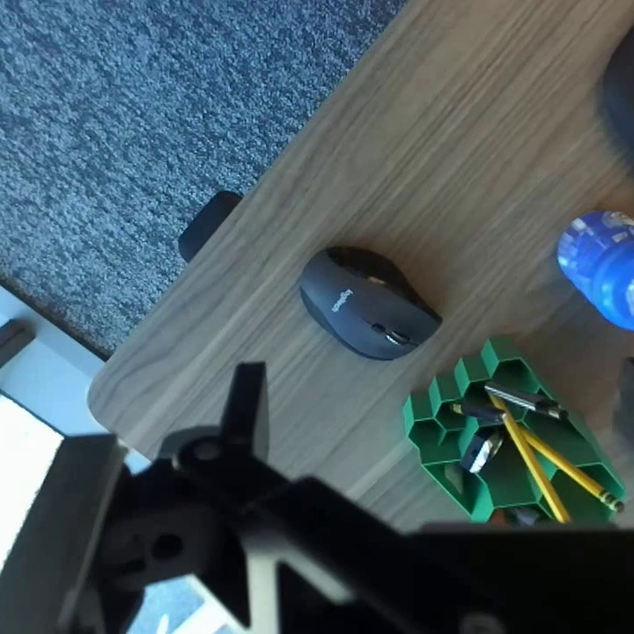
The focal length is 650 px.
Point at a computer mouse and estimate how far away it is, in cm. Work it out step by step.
Location: (363, 302)
Endpoints: (317, 254), (412, 349)
Size in the image = √((412 − 317)² + (349 − 254)²) = 134 px
Real size ≈ 9.9 cm
Depth = focal length × real size / size in the image = 650 × 9.9 / 134 = 48.0 cm
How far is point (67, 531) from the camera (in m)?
0.093
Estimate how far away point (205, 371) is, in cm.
52.0
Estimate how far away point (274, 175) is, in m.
0.459
